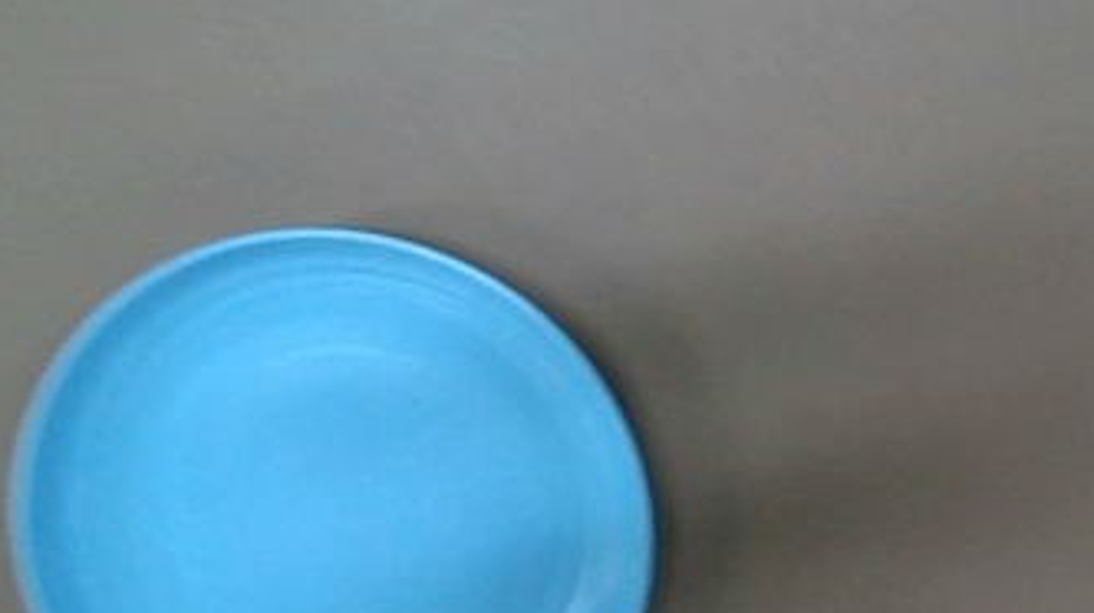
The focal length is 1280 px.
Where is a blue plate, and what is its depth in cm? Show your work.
Position in the image: (331, 499)
Edges: (11, 527), (650, 527)
Span in pixels = 650 - 11 = 639 px
Real span: about 19.9 cm
Depth = focal length * real span / span in pixels = 1280 * 19.9 / 639 = 39.9 cm
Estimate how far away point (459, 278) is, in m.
0.385
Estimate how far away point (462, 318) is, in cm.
40.2
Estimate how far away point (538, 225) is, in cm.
40.5
